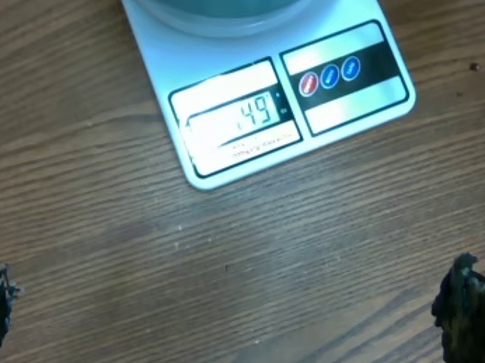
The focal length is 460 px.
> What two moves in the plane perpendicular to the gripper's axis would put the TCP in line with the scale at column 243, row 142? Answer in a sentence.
Aligning the claw with the scale at column 243, row 142 in the tool frame takes 0.8 cm to the right and 5.6 cm down.
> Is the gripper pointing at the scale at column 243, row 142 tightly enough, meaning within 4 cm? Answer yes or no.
No
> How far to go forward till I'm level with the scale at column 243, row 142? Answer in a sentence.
In the pointing direction, the distance still to close between the jaws and the scale at column 243, row 142 is 17.3 cm.
